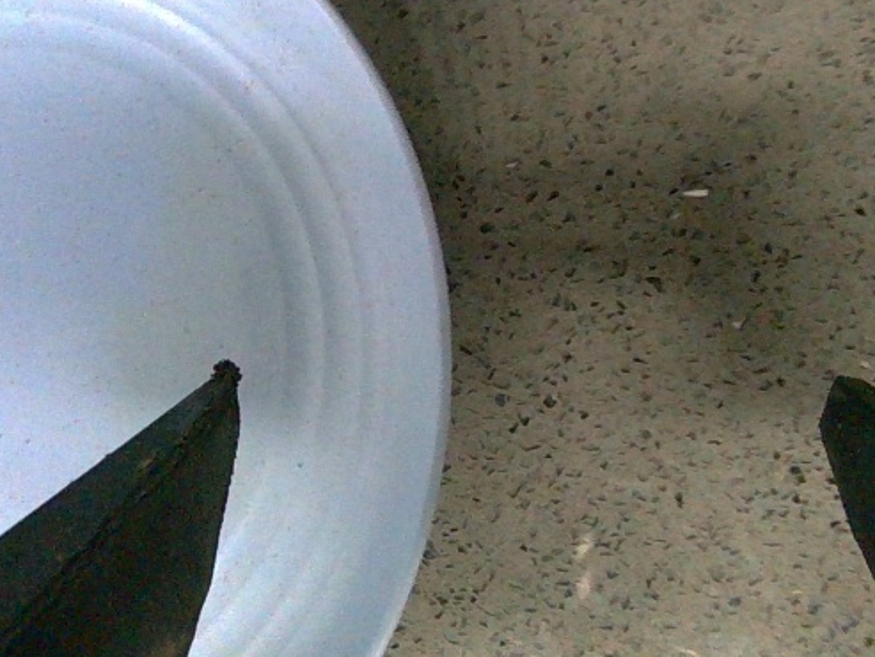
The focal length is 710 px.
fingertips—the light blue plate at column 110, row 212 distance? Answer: The straight-line distance between the gripper tips and the light blue plate at column 110, row 212 is 105 mm.
